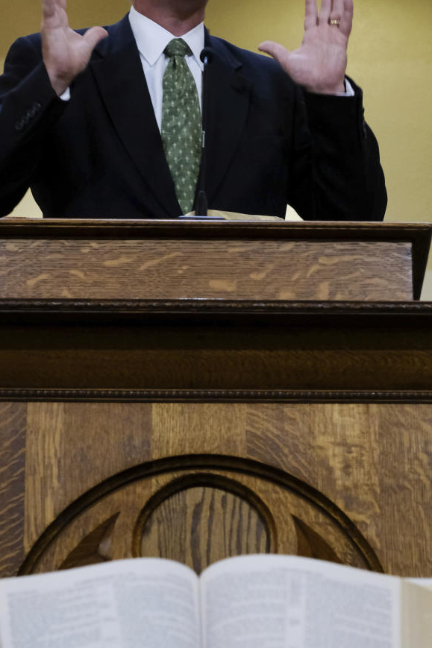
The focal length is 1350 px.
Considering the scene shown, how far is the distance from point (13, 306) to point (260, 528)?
1.07 ft

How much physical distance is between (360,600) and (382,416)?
398 mm

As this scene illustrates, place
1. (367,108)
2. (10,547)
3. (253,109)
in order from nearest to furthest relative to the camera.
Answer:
1. (10,547)
2. (253,109)
3. (367,108)

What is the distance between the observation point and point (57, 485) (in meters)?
1.31

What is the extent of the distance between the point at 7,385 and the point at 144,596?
0.44 meters

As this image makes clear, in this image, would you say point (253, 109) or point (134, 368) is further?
point (253, 109)

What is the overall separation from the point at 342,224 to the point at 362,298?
9cm

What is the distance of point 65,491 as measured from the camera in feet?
4.30

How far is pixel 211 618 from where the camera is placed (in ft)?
3.25

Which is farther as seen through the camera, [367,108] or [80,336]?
[367,108]

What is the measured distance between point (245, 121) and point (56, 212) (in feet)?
1.03

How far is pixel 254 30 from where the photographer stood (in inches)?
408

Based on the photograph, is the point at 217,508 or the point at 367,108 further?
the point at 367,108

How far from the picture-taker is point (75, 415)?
134 centimetres

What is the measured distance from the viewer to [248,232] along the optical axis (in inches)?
58.2

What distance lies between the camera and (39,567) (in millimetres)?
1301

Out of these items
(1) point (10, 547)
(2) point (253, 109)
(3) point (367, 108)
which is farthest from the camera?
(3) point (367, 108)

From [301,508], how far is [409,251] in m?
0.34

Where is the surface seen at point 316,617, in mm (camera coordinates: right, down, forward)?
(72, 210, 956)

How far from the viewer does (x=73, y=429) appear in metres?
1.33

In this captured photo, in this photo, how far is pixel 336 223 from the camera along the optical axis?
148cm

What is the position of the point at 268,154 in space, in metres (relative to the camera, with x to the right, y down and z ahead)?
(0.08, -0.24, 1.95)

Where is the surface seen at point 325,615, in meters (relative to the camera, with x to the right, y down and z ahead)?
(0.08, 0.21, 0.96)
